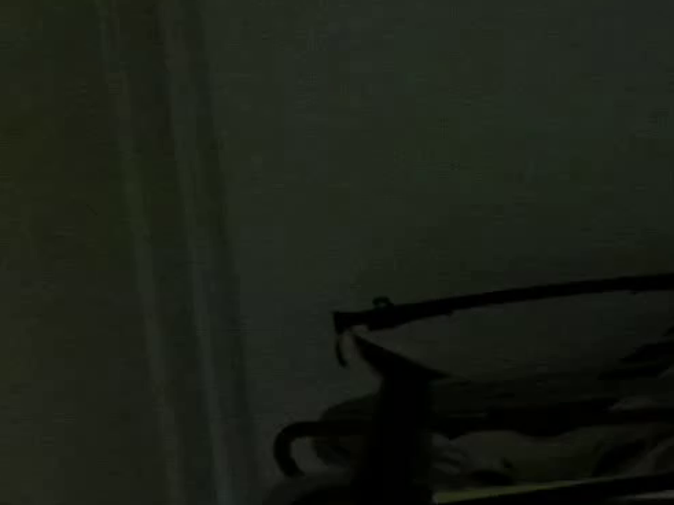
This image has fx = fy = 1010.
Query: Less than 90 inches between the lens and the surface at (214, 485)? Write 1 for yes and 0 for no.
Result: 1
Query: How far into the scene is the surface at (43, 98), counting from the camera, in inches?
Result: 33.8 inches
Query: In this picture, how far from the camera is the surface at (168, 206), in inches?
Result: 41.2 inches
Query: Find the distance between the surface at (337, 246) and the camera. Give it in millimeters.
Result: 1137 millimeters
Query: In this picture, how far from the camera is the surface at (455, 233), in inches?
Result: 44.1 inches
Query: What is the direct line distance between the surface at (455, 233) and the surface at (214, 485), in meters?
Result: 0.379 meters
